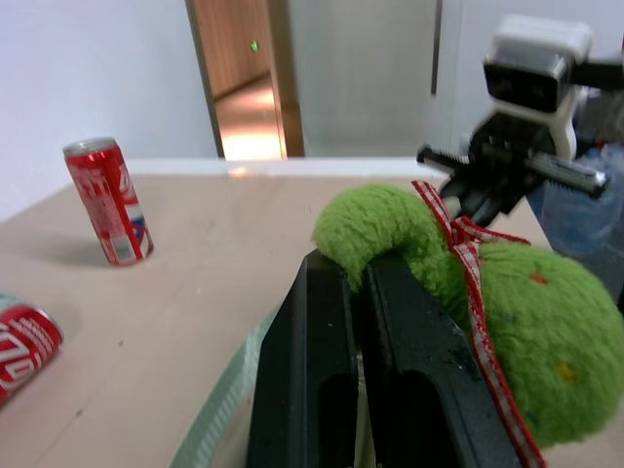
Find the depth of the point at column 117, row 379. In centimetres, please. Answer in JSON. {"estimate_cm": 30.1}
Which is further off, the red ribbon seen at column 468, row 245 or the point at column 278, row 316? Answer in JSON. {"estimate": "red ribbon seen at column 468, row 245"}
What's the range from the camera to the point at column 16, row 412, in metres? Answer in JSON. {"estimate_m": 0.281}
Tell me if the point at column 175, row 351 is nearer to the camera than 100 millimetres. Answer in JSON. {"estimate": false}
